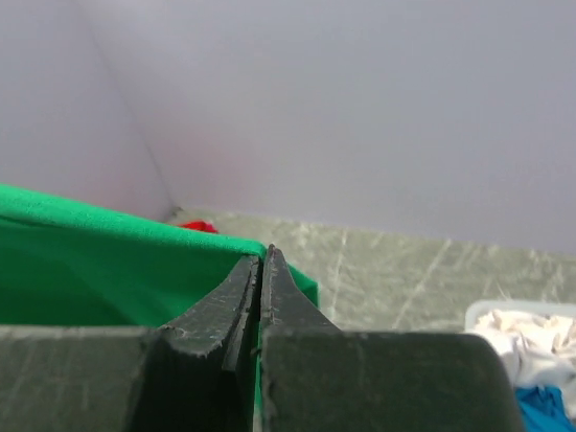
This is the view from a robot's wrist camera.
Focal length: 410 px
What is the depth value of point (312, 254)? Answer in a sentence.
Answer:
Point (312, 254) is at a depth of 989 mm.
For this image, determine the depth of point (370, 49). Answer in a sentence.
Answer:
Judging by eye, point (370, 49) is 735 mm from the camera.
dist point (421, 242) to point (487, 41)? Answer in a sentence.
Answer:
Measured in 3D, the distance from point (421, 242) to point (487, 41) is 445 mm.
